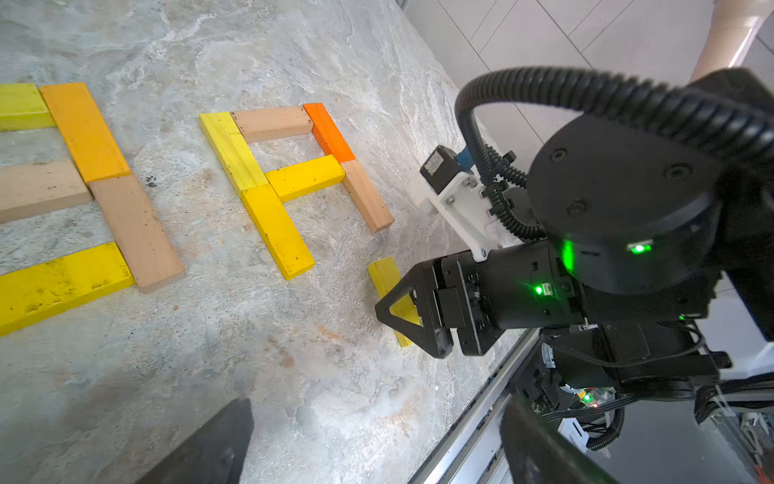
How distant is the orange block at <329, 136> from the gripper fingertips? No need to be exact.
Answer:
Something like 31 centimeters.
How far must I translate sideways so my jaws align with the yellow bar at <219, 126>? No need to be exact.
Answer:
16 centimeters to the left.
Find the depth of the yellow building block at <307, 177>. No need to be exact.
Answer:
About 30 centimeters from the camera.
Is the yellow bar at <219, 126> still farther away than 10 centimeters along the line the tool tip is pointing? Return a boolean.
Answer:
True
is the gripper right of the yellow building block at <307, 177>
Return a boolean.
Answer:
True
